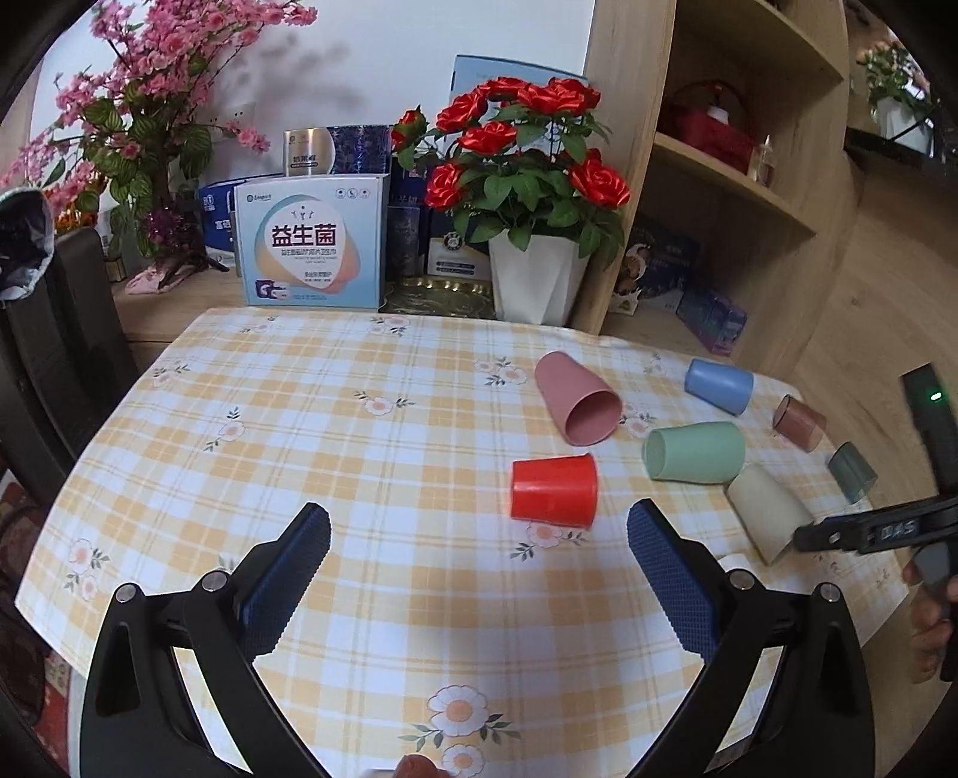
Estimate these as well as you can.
(1) Sweeping your eyes across from the left edge, would the blue cup located at (726, 387) be seen before or after the midpoint?
1: after 2: before
Solution: 1: after
(2) Would it be wrong to deny that the blue cup located at (726, 387) is to the right of the pink cup located at (573, 395), from the camera's perspective?
1: no 2: yes
Solution: 2: yes
